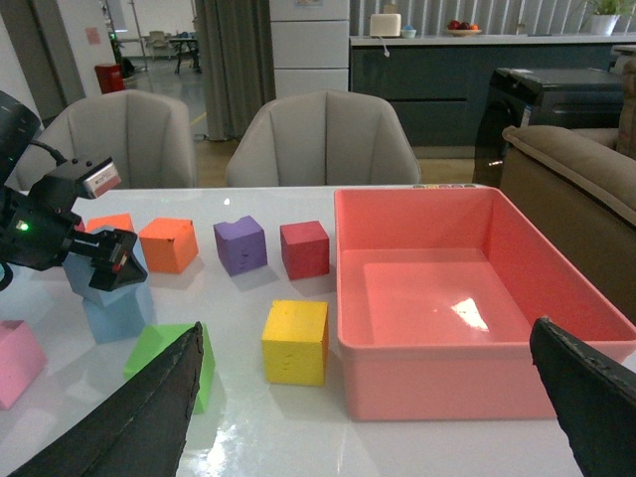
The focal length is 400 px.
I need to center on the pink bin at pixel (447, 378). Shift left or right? Right
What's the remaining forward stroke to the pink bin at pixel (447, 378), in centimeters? About 15.4 centimeters
